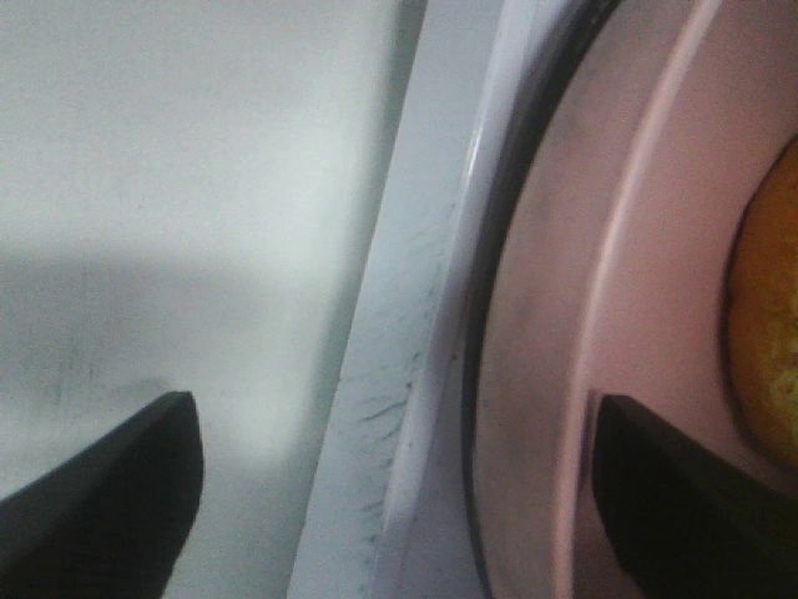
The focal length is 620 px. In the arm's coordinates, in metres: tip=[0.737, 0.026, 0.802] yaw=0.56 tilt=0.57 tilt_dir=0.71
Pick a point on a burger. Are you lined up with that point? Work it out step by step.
Burger: at (767, 338)
Spot straight below the gripper: (399, 437)
Gap right in the picture ≈ 0.087 m
Gap up in the picture ≈ 0.010 m
Picture right, in the arm's axes = (cos(yaw), sin(yaw)) = (cos(0.56), sin(0.56)) = (0.847, 0.531)
Picture up, in the arm's axes = (-sin(yaw), cos(yaw)) = (-0.531, 0.847)
Move = gap right × picture right + gap up × picture up = 0.087 × (0.847, 0.531) + 0.010 × (-0.531, 0.847) = (0.068, 0.055) m
Goal = tip + move = (0.737, 0.026) + (0.068, 0.055) = (0.805, 0.081) m
Distance to move = √(0.068² + 0.055²) = 0.087 m
Lined up (within 0.02 m)? 0.087 ≥ 0.02, so no
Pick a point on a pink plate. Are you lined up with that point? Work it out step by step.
Pink plate: at (561, 313)
Spot straight below the gripper: (399, 437)
Gap right in the picture ≈ 0.004 m
Gap up in the picture ≈ 0.035 m
Picture right, in the arm's axes = (cos(yaw), sin(yaw)) = (cos(0.56), sin(0.56)) = (0.847, 0.531)
Picture up, in the arm's axes = (-sin(yaw), cos(yaw)) = (-0.531, 0.847)
Move = gap right × picture right + gap up × picture up = 0.004 × (0.847, 0.531) + 0.035 × (-0.531, 0.847) = (-0.015, 0.032) m
Goal = tip + move = (0.737, 0.026) + (-0.015, 0.032) = (0.722, 0.058) m
Distance to move = √((-0.015)² + 0.032²) = 0.035 m
Lined up (within 0.02 m)? 0.035 ≥ 0.02, so no
